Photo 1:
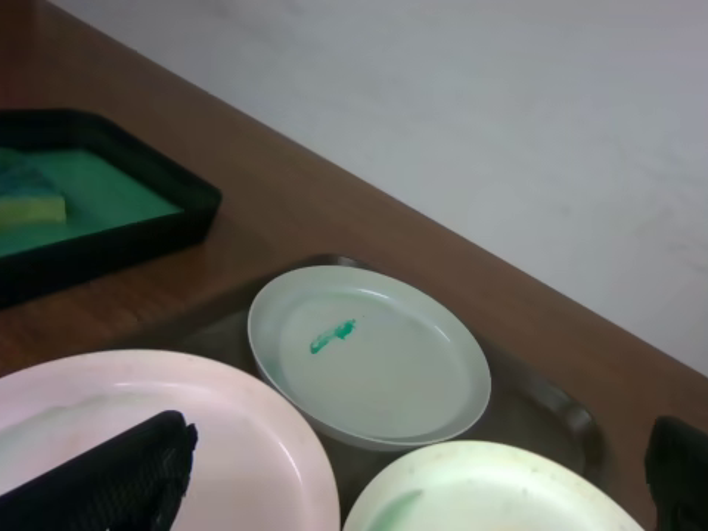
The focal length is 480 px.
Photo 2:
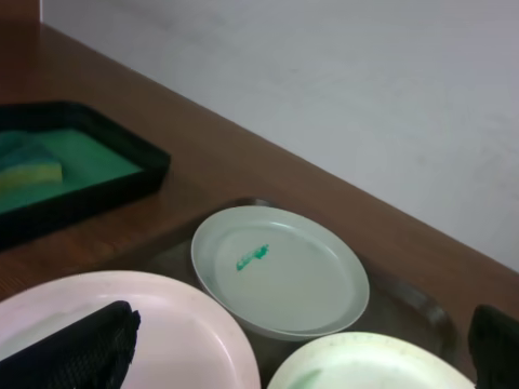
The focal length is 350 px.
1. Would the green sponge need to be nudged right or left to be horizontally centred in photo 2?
right
